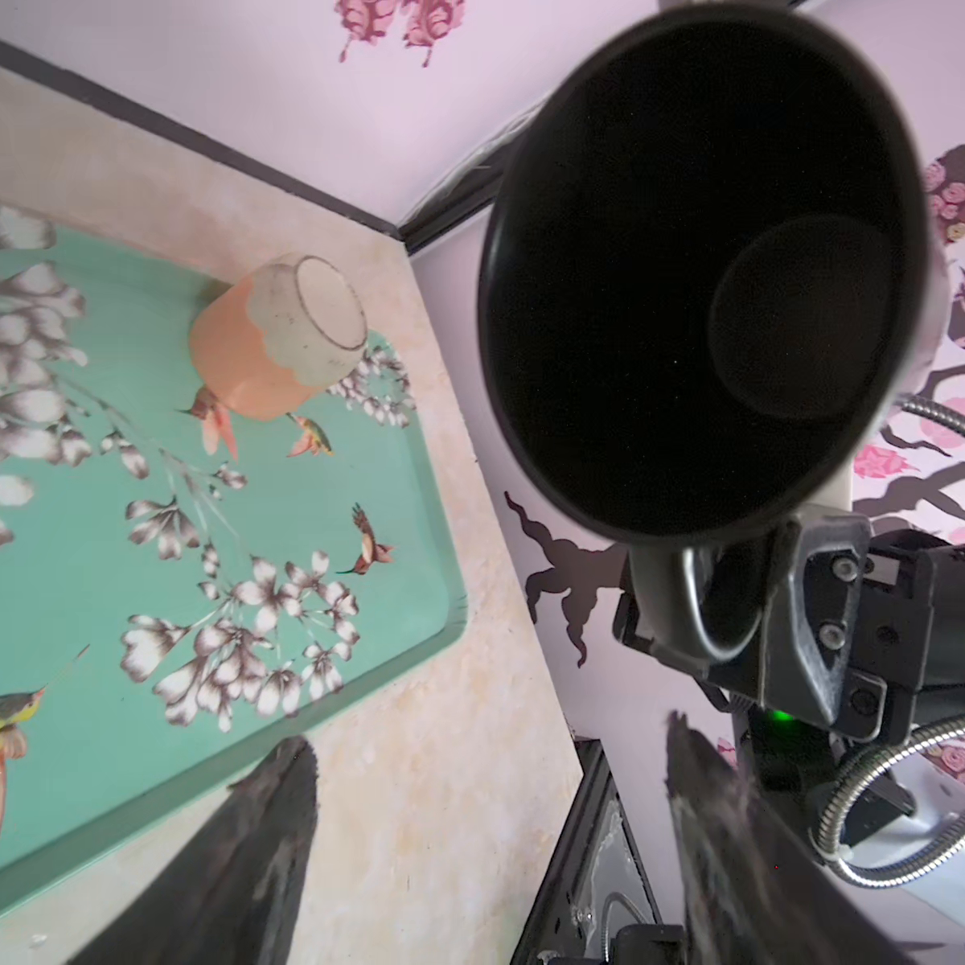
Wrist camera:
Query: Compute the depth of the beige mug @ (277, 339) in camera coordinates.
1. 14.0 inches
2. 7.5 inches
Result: 1
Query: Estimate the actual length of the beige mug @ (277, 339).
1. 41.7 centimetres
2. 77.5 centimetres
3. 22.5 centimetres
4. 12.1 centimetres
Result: 4
